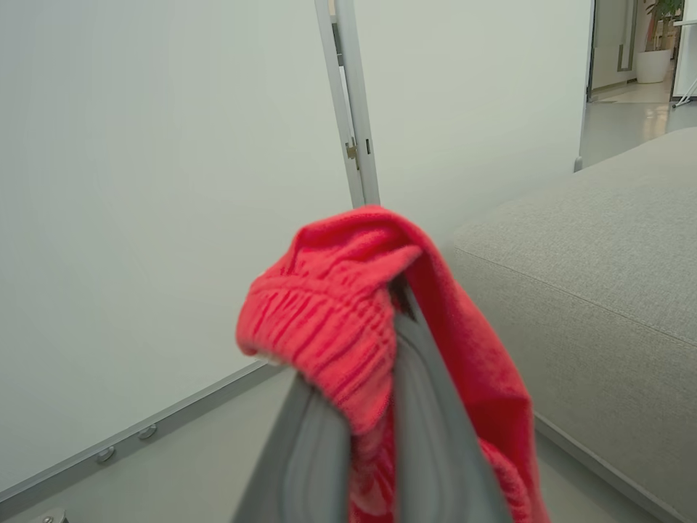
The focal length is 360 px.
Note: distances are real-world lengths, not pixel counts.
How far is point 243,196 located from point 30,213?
0.33m

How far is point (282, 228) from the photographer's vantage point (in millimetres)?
766

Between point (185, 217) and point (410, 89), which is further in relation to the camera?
point (410, 89)

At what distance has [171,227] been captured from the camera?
2.141ft

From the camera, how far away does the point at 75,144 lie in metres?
0.54

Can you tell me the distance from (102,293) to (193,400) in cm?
30.4

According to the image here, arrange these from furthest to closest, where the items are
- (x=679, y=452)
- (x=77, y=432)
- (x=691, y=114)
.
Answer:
(x=691, y=114) → (x=77, y=432) → (x=679, y=452)

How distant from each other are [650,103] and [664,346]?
3.98 meters

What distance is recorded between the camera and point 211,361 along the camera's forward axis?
2.543ft

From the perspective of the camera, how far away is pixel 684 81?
277.0 centimetres

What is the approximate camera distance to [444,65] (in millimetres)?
844

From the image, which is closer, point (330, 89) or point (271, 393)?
point (330, 89)

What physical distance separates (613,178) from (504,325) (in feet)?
1.39

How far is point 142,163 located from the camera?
1.964 ft

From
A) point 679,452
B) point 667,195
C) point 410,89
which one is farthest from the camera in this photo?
point 410,89

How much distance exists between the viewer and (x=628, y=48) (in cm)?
375.1

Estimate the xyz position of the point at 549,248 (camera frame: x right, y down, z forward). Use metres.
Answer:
(0.305, -0.020, 0.525)

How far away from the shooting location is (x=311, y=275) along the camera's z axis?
0.269ft

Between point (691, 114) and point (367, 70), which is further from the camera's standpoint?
point (691, 114)

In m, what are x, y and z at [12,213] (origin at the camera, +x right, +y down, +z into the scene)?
(-0.503, -0.072, 0.527)

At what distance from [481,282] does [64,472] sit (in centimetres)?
90.7

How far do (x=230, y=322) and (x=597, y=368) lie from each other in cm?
65.4

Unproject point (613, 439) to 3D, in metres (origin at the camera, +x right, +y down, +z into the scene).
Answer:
(0.337, 0.226, 0.434)
